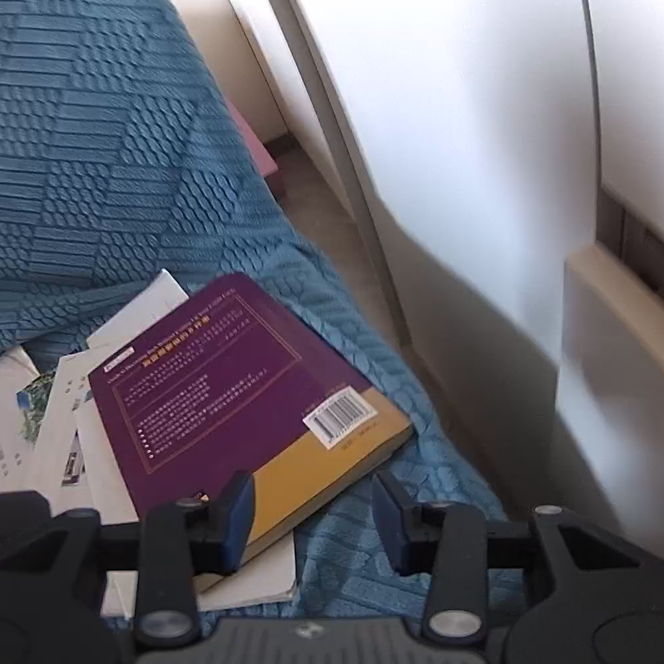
What's the camera depth reading for the purple book? (in cm) No need to be exact. Answer: 28
In this image, is the purple book narrower than 20 cm? Answer yes or no. Answer: yes
